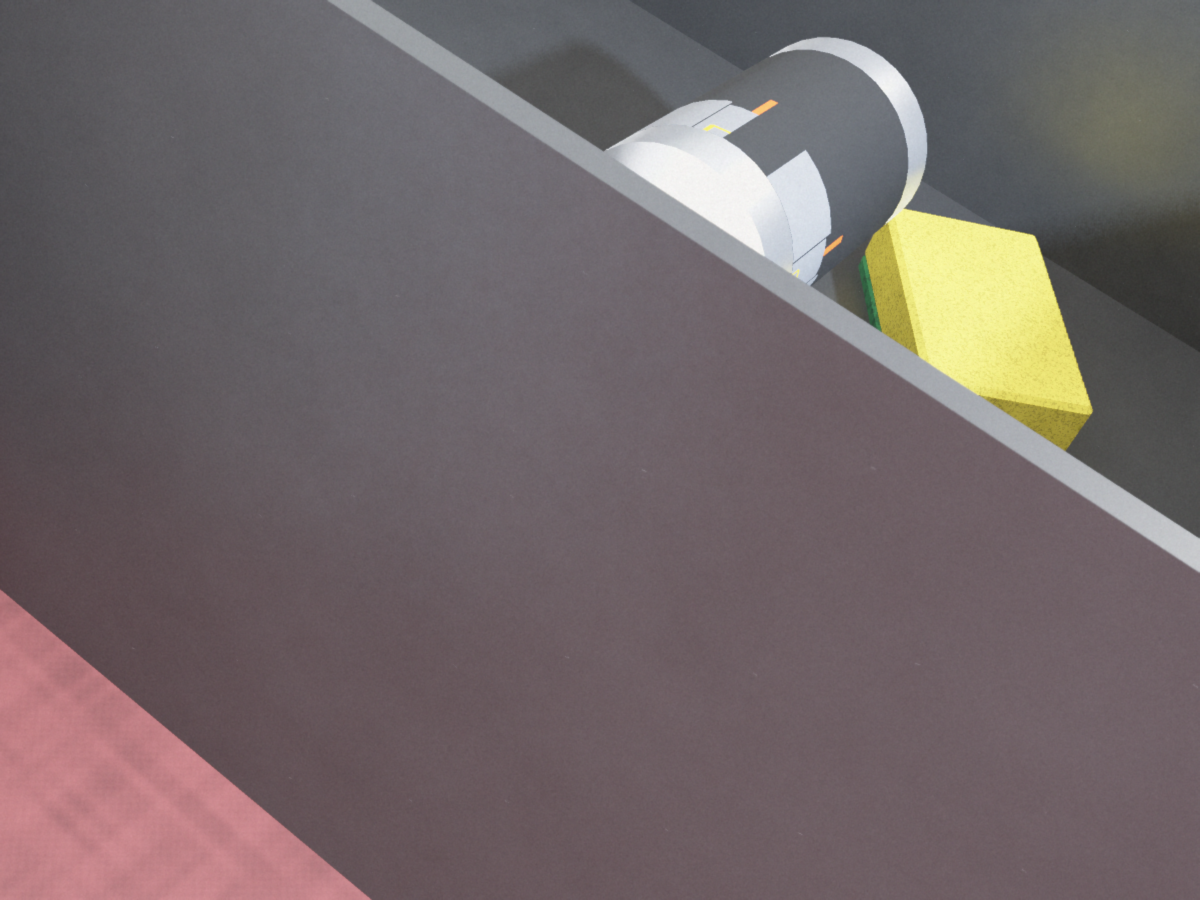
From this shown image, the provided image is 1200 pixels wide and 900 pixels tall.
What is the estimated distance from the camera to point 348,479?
0.296 m

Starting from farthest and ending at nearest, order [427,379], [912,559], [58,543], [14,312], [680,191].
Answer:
[680,191], [58,543], [14,312], [427,379], [912,559]

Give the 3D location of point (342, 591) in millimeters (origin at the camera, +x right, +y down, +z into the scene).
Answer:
(-52, 29, 317)

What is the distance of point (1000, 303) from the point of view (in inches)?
21.77

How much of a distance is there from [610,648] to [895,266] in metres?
0.316

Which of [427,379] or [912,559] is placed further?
[427,379]

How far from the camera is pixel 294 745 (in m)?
0.361

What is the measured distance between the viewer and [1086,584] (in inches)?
8.31

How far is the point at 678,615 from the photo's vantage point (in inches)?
10.31

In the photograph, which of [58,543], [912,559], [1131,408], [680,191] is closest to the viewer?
[912,559]

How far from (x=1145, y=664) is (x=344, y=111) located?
0.144 metres

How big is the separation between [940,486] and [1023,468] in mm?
13

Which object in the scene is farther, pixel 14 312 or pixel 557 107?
pixel 557 107

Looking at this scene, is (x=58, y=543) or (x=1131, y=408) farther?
(x=1131, y=408)

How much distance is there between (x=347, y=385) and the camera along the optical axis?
0.924 ft

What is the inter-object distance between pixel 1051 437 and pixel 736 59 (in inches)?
9.16

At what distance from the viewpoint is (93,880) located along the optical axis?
36.4cm

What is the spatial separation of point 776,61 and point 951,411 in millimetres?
296

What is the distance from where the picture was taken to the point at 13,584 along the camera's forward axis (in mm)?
404

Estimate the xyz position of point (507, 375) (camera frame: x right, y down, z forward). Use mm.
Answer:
(-15, -12, 256)

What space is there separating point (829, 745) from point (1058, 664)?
48 millimetres

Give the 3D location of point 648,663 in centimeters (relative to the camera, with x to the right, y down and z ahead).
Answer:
(0.8, 3.7, 27.3)

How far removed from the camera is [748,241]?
0.416 meters
